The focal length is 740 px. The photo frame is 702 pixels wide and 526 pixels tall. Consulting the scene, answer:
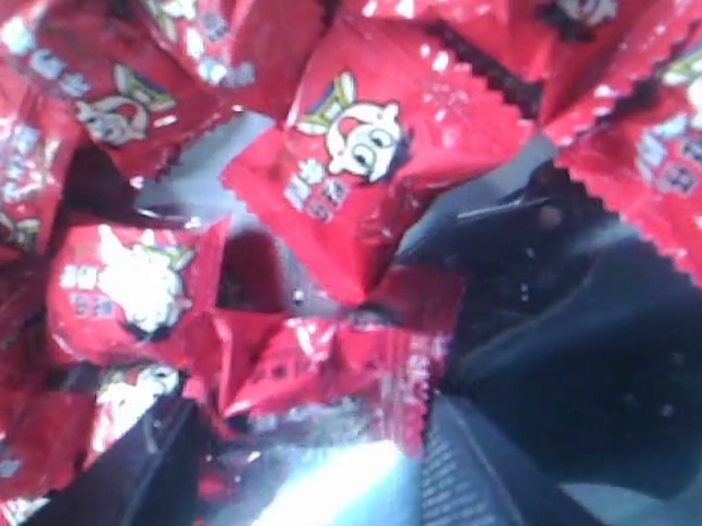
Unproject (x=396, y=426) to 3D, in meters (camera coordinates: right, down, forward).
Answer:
(0.007, 0.025, 0.113)

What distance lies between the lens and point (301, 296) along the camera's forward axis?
0.421ft

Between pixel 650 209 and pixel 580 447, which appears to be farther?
pixel 580 447

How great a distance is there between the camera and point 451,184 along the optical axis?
0.104 m

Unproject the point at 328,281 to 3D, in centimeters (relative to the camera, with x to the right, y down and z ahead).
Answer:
(-0.4, 0.3, 11.5)

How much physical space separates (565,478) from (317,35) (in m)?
0.080

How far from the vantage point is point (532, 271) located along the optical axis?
117 millimetres

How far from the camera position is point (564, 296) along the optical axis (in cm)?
11.6

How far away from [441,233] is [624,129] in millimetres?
34

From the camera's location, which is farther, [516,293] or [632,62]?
[516,293]

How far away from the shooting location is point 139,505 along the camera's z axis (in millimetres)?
83

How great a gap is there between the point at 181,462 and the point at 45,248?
0.165ft

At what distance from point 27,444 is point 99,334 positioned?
2.4 cm

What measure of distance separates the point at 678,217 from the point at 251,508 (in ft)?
0.287

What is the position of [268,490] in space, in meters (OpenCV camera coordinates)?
(-0.015, 0.041, 0.133)

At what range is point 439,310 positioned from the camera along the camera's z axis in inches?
4.43

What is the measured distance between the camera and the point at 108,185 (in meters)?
0.132

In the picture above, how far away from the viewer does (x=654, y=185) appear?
0.307 feet

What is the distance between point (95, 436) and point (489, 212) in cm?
7.7

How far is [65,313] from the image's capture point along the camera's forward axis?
0.409ft

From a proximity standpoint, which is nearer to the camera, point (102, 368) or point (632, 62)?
point (632, 62)
